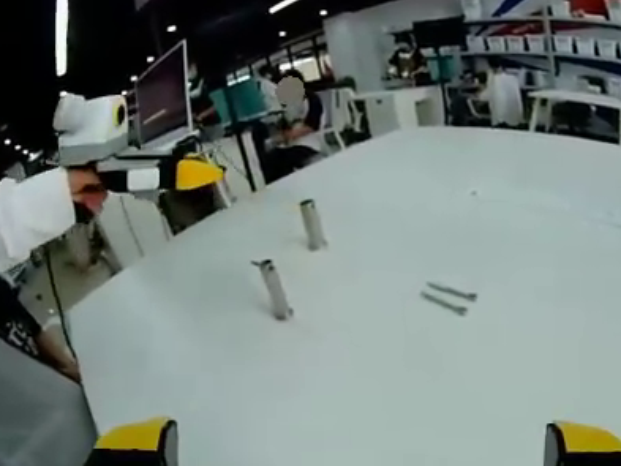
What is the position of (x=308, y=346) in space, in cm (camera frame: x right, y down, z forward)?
(-0.2, 9.9, 28.0)

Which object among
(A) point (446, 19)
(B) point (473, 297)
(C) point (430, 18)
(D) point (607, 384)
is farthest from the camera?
(C) point (430, 18)

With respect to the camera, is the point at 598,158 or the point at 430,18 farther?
the point at 430,18

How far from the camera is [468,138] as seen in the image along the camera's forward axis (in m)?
0.870

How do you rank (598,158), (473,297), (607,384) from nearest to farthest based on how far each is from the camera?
1. (607,384)
2. (473,297)
3. (598,158)

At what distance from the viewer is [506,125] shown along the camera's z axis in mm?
3487

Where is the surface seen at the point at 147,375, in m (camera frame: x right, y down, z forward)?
(-0.172, 0.139, 0.294)

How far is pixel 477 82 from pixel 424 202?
5.265 m

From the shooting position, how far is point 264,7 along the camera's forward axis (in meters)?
1.681

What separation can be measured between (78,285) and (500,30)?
655.1cm

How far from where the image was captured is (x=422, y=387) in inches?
8.24

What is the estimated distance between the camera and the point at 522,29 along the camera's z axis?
12.053ft

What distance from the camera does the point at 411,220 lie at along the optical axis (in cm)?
45.6

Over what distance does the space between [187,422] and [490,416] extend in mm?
232

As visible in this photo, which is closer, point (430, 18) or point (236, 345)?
point (236, 345)

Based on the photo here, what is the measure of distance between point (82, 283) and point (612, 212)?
3739 mm

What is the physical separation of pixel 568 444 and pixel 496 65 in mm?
5774

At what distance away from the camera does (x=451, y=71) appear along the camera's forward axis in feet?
11.715

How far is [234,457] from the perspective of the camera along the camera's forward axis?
0.630 feet

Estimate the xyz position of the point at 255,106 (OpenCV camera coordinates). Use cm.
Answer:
(-34.2, -76.9, 191.3)

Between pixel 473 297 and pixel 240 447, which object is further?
pixel 473 297

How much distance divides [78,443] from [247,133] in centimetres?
221.8

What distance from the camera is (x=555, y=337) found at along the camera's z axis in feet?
0.679
